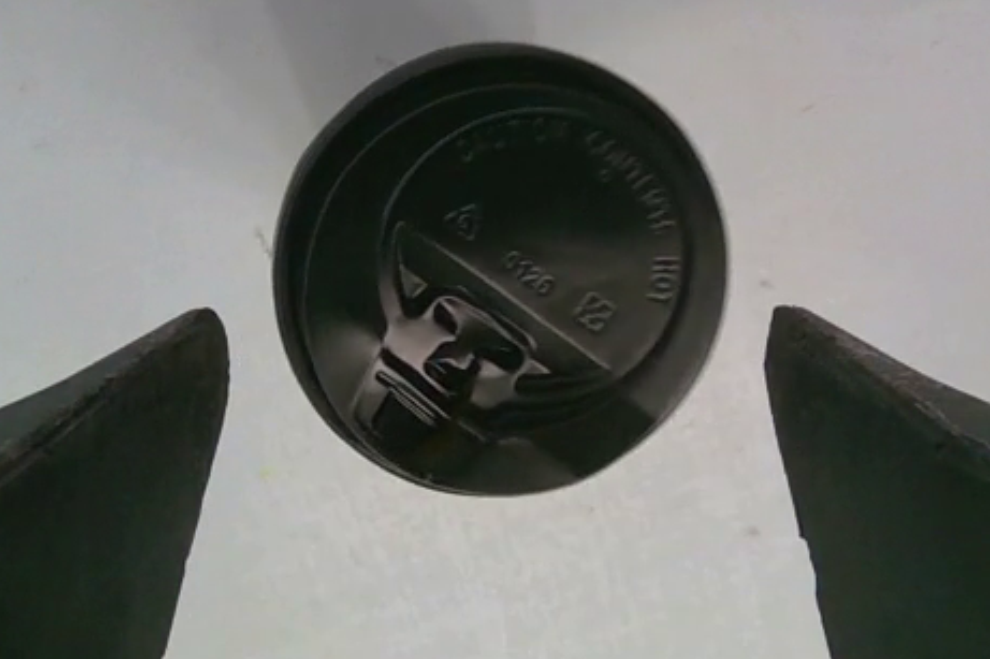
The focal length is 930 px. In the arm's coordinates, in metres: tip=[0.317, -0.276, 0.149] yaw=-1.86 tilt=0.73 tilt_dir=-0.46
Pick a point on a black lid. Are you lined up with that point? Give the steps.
Black lid: pixel (503, 247)
Spot straight below the gripper: (478, 297)
Gap right in the image ≈ 0.005 m
Gap up in the image ≈ 0.009 m
Image right, in the arm's axes = (cos(yaw), sin(yaw)) = (cos(-1.86), sin(-1.86)) = (-0.285, -0.958)
Image up, in the arm's axes = (-sin(yaw), cos(yaw)) = (0.958, -0.285)
Move = gap right × image right + gap up × image up = 0.005 × (-0.285, -0.958) + 0.009 × (0.958, -0.285) = (0.007, -0.007) m
New position = tip + move = (0.317, -0.276) + (0.007, -0.007) = (0.324, -0.283) m
Distance to move = √(0.007² + (-0.007)²) = 0.010 m
Lined up (within 0.02 m)? 0.010 < 0.02, so yes
